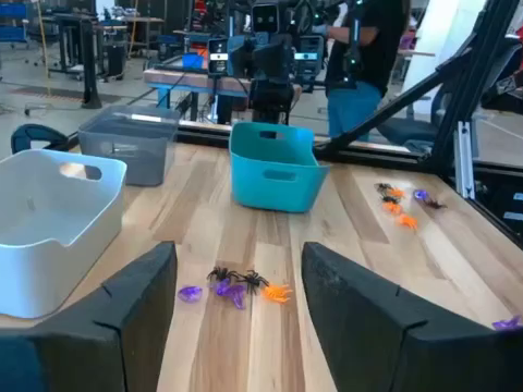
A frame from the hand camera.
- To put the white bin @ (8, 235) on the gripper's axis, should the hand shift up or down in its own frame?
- To aim directly at the white bin @ (8, 235), the end effector must shift, in its own frame, down.
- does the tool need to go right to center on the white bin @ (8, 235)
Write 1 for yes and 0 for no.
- 0
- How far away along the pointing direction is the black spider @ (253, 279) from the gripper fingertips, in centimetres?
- That'd be 22 centimetres.
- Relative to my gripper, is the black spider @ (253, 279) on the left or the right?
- For the black spider @ (253, 279), it's right.
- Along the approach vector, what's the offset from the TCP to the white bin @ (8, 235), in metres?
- 0.27 metres from the fingertips.
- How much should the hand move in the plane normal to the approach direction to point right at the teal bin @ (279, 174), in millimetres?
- The alignment correction needed for the teal bin @ (279, 174) in the end effector's frame is 82 millimetres right and 77 millimetres down.
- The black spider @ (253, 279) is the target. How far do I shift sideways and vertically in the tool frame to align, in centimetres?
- Move the gripper 3 centimetres right and 15 centimetres down.
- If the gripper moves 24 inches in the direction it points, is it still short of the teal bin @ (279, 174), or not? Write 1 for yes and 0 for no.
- 0
